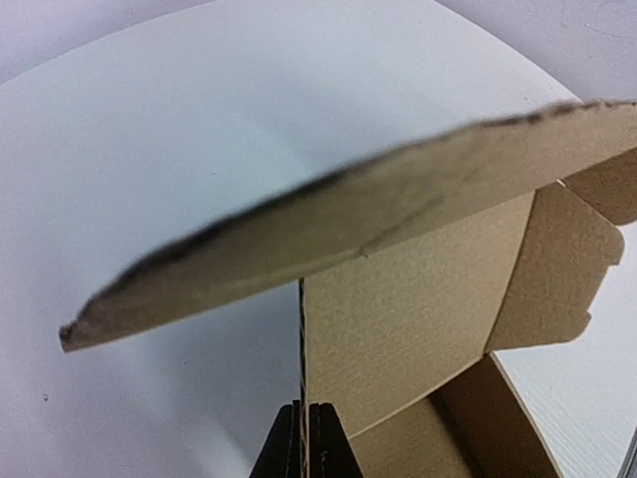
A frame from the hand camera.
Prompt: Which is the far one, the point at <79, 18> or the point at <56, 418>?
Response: The point at <79, 18> is further.

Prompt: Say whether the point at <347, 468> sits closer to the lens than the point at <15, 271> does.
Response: yes

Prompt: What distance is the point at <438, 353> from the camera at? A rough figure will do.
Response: About 14 cm.

